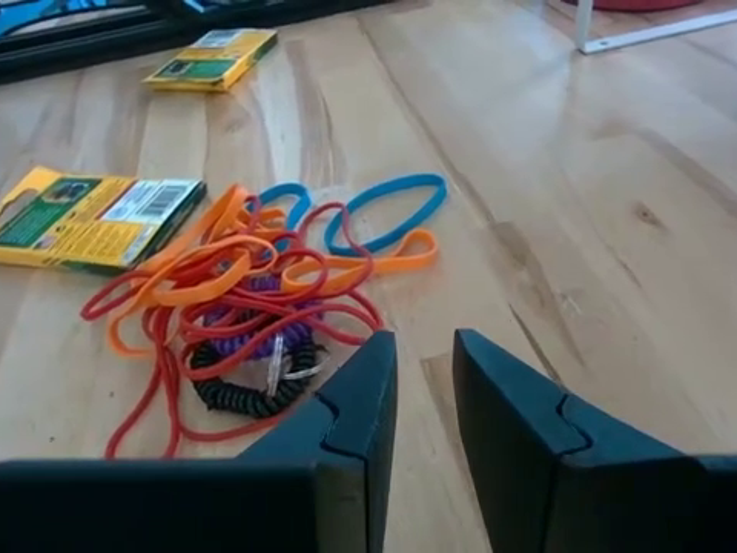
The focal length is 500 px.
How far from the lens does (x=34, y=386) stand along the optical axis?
21.3 centimetres

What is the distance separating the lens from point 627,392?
6.88 inches

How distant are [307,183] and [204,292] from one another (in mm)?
117

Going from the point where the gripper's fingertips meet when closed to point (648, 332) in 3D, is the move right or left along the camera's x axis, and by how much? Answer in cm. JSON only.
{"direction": "right", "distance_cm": 9.4}

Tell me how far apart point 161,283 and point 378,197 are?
11.8 centimetres

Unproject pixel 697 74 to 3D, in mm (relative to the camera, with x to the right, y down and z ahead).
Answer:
(216, -133, 318)

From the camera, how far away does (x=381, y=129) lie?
31.9 centimetres

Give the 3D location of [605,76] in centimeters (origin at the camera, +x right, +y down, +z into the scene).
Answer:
(16.0, -13.6, 33.0)

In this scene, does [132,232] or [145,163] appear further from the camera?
[145,163]

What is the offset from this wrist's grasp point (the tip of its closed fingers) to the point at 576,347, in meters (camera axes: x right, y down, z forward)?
(0.066, 0.010, 0.081)

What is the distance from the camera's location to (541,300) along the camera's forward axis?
0.208m

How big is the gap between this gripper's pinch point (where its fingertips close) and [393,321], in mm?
103

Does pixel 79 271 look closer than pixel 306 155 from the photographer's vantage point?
Yes

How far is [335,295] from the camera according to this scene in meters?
0.202

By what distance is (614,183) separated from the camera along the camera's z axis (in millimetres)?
253

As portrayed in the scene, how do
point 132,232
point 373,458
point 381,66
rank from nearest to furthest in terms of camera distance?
point 373,458 < point 132,232 < point 381,66

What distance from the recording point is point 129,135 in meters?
0.359

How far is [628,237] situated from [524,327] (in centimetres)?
7.4

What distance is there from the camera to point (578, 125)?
294 mm

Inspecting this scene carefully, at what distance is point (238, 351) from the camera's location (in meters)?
0.180

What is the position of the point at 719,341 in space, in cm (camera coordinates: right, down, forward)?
(13.2, 2.5, 18.3)

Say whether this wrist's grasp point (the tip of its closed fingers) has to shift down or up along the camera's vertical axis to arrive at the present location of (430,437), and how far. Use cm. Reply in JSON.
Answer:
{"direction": "down", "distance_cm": 3.8}

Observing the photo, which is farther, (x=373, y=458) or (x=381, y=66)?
(x=381, y=66)

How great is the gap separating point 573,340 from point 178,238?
195 millimetres

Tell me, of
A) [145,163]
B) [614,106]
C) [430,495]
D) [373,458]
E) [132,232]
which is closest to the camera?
[373,458]

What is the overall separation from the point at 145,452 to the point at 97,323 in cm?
7.9
